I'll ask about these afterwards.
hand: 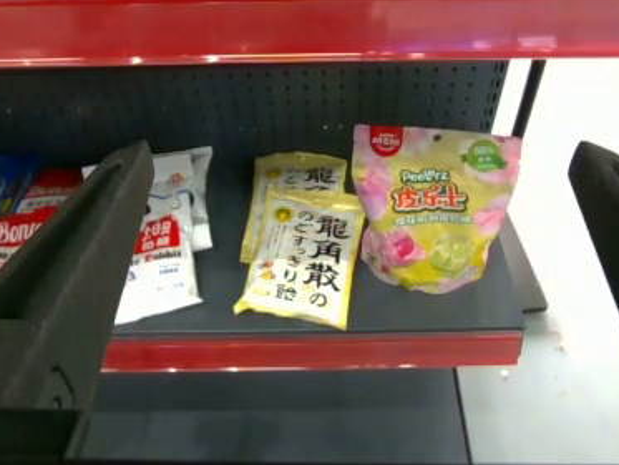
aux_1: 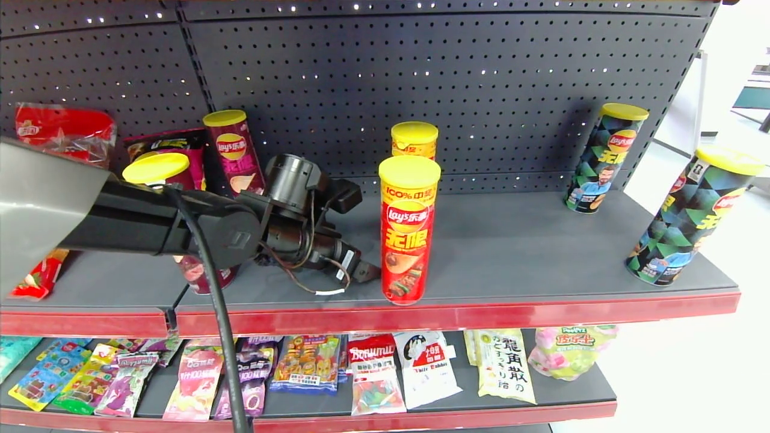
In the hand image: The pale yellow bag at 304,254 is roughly 4.9 in across.
